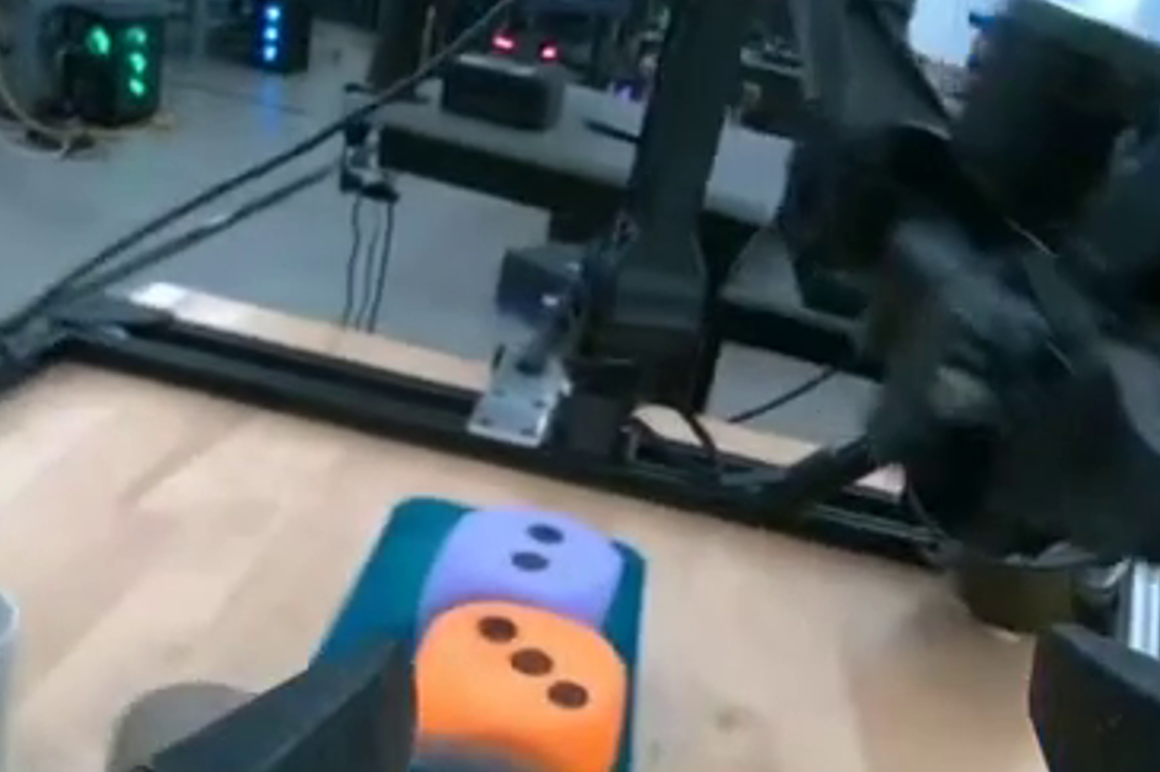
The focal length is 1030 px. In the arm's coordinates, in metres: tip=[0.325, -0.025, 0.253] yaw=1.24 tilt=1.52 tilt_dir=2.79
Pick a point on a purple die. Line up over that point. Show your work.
Purple die: at (529, 576)
Where the gripper would land: below the image
Offset right in the image ≈ -0.014 m
Offset up in the image ≈ 0.296 m
Image right, in the arm's axes = (cos(yaw), sin(yaw)) = (cos(1.24), sin(1.24)) = (0.325, 0.946)
Image up, in the arm's axes = (-sin(yaw), cos(yaw)) = (-0.946, 0.325)
Move = offset right × image right + offset up × image up = -0.014 × (0.325, 0.946) + 0.296 × (-0.946, 0.325) = (-0.285, 0.083) m
Target = tip + move = (0.325, -0.025) + (-0.285, 0.083) = (0.040, 0.058) m
Distance to move = √((-0.285)² + 0.083²) = 0.297 m
Already lined up (within 0.02 m)? 0.297 ≥ 0.02, so no
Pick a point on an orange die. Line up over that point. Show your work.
Orange die: at (519, 694)
Where the gripper would land: below the image
Offset right in the image ≈ -0.010 m
Offset up in the image ≈ 0.219 m
Image right, in the arm's axes = (cos(yaw), sin(yaw)) = (cos(1.24), sin(1.24)) = (0.325, 0.946)
Image up, in the arm's axes = (-sin(yaw), cos(yaw)) = (-0.946, 0.325)
Move = offset right × image right + offset up × image up = -0.010 × (0.325, 0.946) + 0.219 × (-0.946, 0.325) = (-0.210, 0.062) m
Target = tip + move = (0.325, -0.025) + (-0.210, 0.062) = (0.115, 0.037) m
Distance to move = √((-0.210)² + 0.062²) = 0.219 m
Already lined up (within 0.02 m)? 0.219 ≥ 0.02, so no
